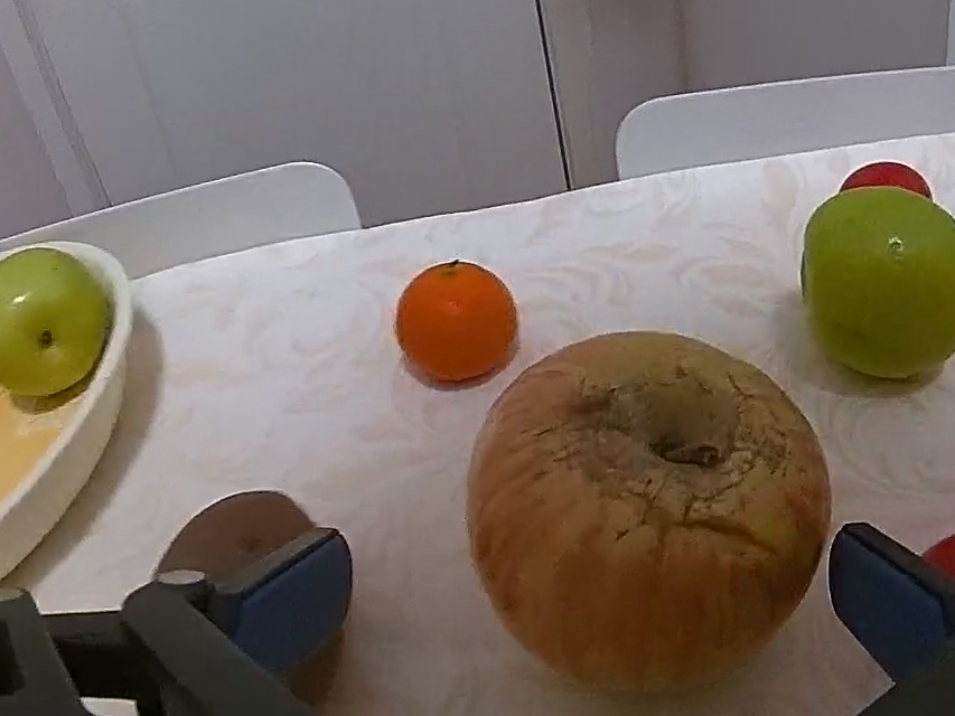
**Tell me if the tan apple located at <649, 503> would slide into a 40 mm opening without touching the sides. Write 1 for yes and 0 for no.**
0

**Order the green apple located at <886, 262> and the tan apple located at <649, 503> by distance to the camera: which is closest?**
The tan apple.

